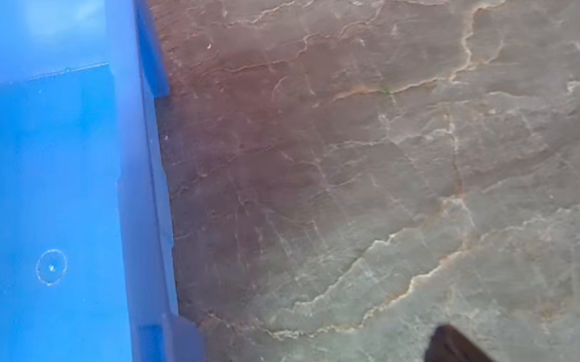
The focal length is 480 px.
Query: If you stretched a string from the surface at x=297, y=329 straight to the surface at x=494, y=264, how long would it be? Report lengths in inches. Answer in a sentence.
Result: The 3D distance between the surface at x=297, y=329 and the surface at x=494, y=264 comes to 3.9 inches.
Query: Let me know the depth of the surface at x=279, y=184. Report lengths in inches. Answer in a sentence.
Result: The surface at x=279, y=184 has a depth from the camera of 10.5 inches.
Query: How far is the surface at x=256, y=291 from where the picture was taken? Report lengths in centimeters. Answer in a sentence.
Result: In this image, the depth of the surface at x=256, y=291 is roughly 25.1 centimeters.
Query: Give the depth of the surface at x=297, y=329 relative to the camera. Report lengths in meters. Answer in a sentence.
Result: The surface at x=297, y=329 has a depth from the camera of 0.249 meters.
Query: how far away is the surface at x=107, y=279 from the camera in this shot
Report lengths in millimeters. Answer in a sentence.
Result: The surface at x=107, y=279 has a depth from the camera of 243 millimeters.
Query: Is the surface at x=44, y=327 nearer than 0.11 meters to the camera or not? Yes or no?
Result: no
